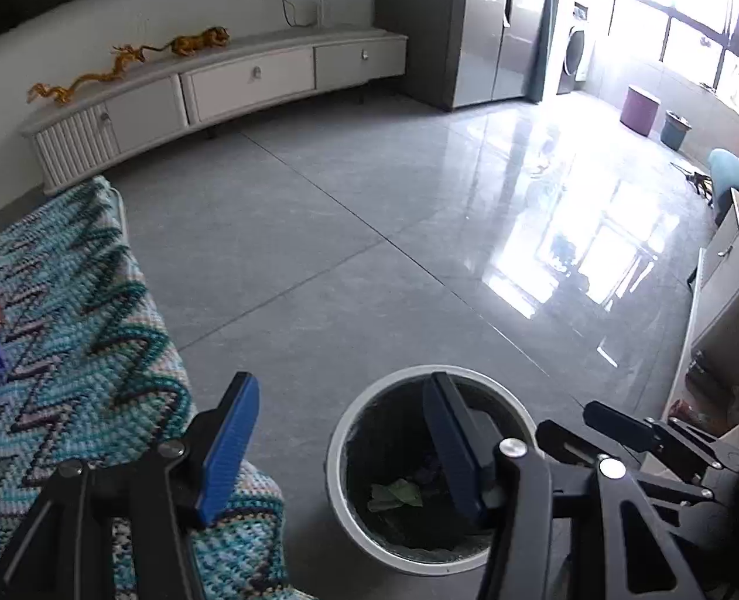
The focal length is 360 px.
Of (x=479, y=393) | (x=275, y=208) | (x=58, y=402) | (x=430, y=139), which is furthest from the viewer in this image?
(x=430, y=139)

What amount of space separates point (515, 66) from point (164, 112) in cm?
196.4

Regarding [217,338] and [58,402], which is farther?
[217,338]

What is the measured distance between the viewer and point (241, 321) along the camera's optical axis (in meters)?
0.778

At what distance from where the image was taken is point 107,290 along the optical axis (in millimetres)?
204

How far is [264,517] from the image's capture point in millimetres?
147

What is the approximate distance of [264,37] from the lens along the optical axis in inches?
48.90

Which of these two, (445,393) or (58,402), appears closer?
(445,393)

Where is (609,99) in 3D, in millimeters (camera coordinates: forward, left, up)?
(2606, -2479, 1961)

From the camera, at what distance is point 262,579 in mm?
117

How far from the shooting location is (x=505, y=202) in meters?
1.169

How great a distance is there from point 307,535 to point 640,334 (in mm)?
996

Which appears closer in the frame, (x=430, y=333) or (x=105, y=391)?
(x=105, y=391)

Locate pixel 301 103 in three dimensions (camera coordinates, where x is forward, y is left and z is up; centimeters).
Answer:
(165.3, 34.2, 102.1)

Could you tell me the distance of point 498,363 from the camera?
2.473 ft

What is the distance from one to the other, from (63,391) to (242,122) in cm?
166.6

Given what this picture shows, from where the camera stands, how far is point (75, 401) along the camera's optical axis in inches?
6.02

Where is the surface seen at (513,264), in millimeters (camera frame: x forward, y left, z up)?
(962, -409, 96)

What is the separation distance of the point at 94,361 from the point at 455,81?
6.148 feet

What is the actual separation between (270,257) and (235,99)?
2.714ft

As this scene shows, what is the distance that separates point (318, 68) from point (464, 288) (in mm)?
1213

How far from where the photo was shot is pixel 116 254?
0.220 metres

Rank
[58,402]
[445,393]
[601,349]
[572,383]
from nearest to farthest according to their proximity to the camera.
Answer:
[445,393], [58,402], [572,383], [601,349]
